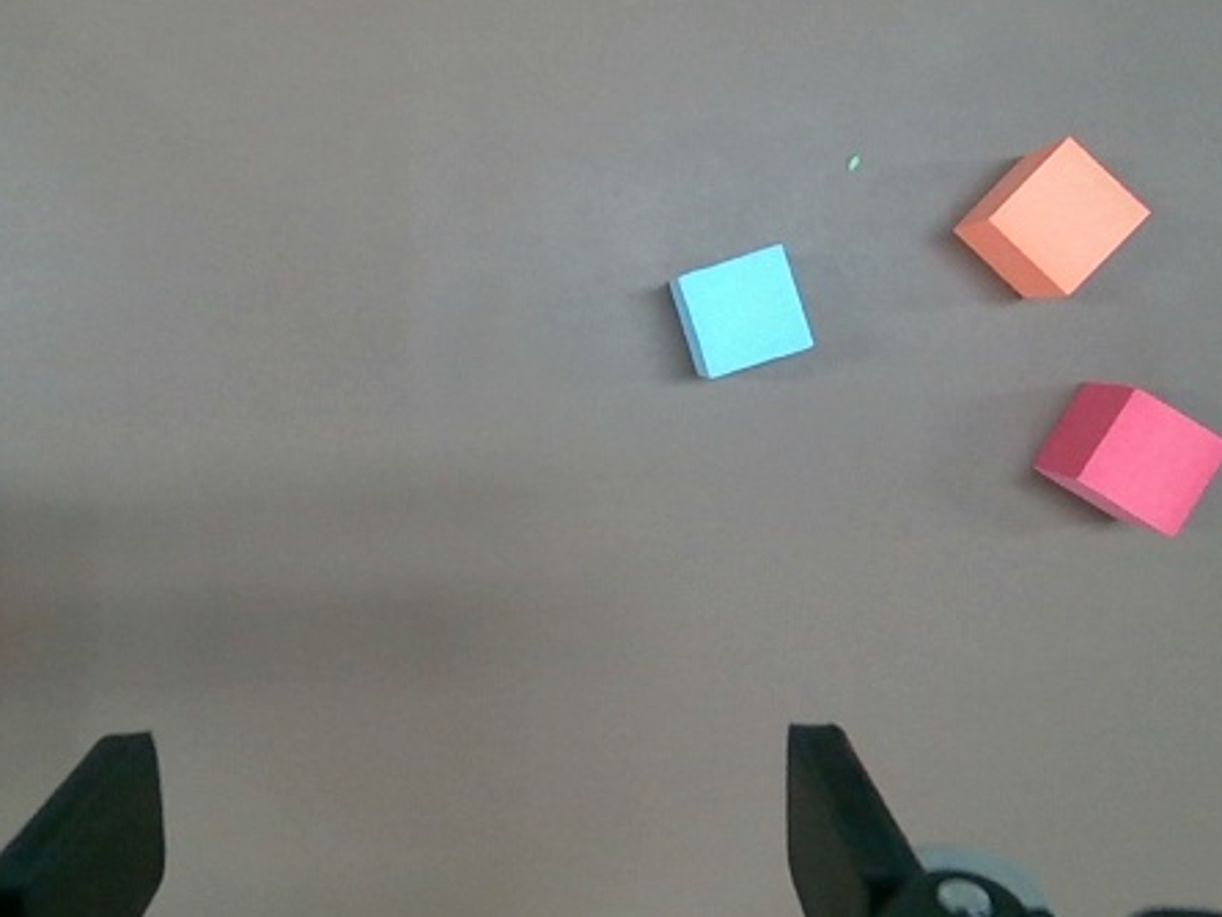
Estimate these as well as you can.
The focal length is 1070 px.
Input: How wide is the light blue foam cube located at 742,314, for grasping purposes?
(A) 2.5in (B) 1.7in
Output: A
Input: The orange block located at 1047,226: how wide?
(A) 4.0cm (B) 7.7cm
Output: B
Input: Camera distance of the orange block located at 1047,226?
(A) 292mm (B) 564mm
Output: B
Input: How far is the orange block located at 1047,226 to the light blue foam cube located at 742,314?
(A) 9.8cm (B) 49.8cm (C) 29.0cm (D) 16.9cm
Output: D
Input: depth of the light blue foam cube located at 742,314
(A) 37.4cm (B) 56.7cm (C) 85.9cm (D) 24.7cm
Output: B
